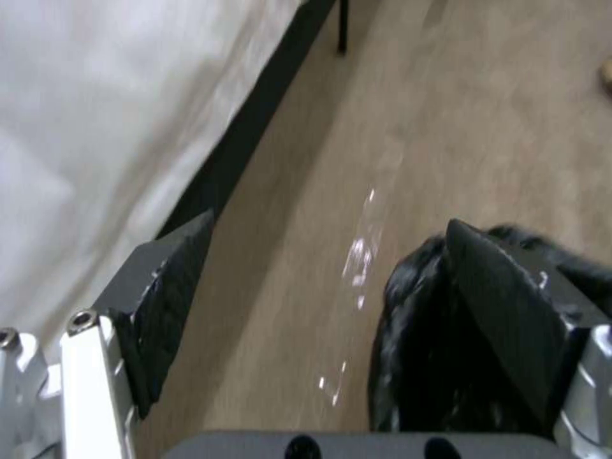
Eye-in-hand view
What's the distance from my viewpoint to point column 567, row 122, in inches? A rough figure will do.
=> 29 inches
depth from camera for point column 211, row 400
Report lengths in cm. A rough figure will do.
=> 50 centimetres
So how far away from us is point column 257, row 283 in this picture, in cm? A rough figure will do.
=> 59 centimetres
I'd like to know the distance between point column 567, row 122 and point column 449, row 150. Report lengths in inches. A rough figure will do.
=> 12 inches
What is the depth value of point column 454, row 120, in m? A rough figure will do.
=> 0.75 metres
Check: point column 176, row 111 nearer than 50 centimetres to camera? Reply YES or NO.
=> YES
